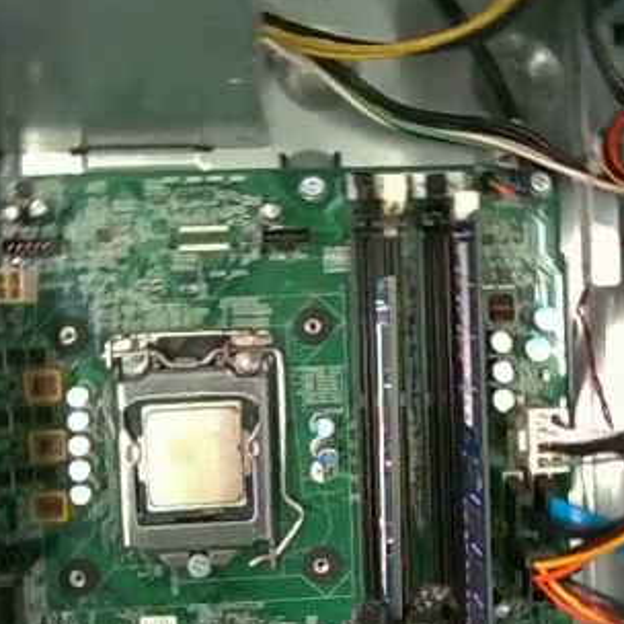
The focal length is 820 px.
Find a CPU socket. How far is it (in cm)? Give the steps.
Pixel: (198, 391)
Opposite edges: (194, 333), (203, 550)
Size in pixels = sqrt((203 - 194)^2 + (550 - 333)^2) = 217 px
True size: about 6.7 cm
Depth = focal length * true size / size in pixels = 820 * 6.7 / 217 = 25.3 cm
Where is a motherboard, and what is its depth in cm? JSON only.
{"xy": [142, 419], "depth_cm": 24.7}
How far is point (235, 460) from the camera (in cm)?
24.7
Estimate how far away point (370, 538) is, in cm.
25.1
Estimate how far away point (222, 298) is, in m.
0.25
